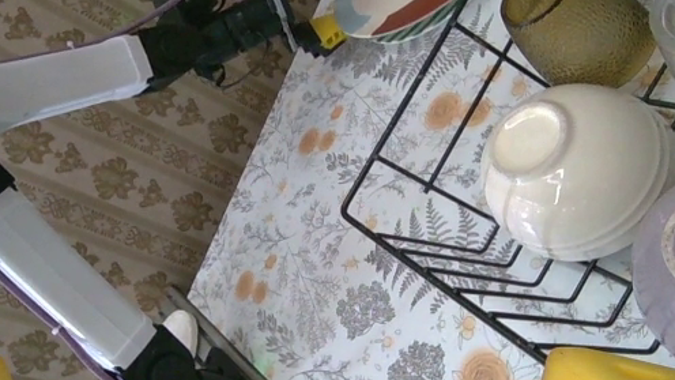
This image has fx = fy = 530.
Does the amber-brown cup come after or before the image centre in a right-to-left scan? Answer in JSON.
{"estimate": "before"}
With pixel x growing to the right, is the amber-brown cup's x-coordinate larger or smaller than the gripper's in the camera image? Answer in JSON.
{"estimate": "larger"}
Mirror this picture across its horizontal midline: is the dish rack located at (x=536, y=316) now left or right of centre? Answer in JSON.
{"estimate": "right"}
